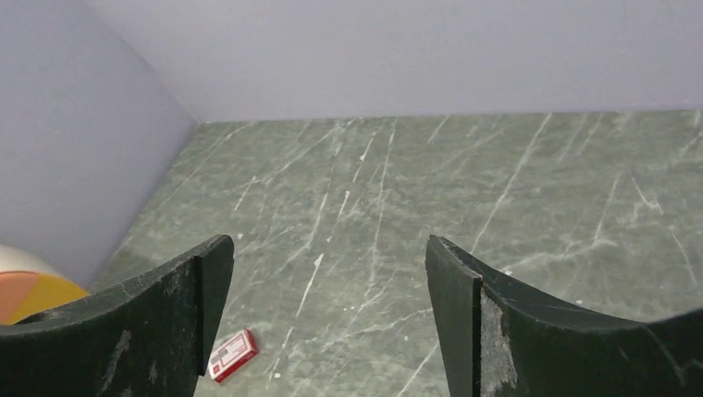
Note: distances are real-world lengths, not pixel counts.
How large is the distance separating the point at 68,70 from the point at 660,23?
93.4 centimetres

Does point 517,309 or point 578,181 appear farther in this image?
point 578,181

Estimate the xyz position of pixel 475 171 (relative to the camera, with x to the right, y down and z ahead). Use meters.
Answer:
(0.175, -0.039, 0.574)

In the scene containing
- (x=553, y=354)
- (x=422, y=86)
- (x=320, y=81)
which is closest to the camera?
(x=553, y=354)

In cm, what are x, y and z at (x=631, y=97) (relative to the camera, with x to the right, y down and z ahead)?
(35.6, -12.8, 51.3)

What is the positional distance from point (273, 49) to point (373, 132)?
0.729 feet

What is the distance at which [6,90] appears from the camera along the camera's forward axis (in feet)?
2.216

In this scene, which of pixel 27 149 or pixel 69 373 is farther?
pixel 27 149

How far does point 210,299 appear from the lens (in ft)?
0.422

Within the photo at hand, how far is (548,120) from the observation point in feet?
1.870

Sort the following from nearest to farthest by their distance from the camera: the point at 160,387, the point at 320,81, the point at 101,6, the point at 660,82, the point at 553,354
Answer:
1. the point at 553,354
2. the point at 160,387
3. the point at 660,82
4. the point at 320,81
5. the point at 101,6

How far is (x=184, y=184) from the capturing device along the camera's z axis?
0.864 metres

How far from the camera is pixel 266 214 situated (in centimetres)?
70.1

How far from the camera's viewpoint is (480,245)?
1.668 ft

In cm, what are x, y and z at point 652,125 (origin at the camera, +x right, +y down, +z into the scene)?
(37.4, -9.1, 50.1)

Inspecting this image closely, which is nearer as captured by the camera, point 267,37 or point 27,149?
point 267,37

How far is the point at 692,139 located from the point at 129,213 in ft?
3.233

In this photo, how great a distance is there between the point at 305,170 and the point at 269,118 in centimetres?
21.1

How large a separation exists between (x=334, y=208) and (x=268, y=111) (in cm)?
32.1

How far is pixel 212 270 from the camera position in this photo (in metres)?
0.132

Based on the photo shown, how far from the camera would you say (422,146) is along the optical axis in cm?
64.1

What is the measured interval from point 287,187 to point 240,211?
0.333ft

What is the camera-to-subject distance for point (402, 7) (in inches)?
20.57
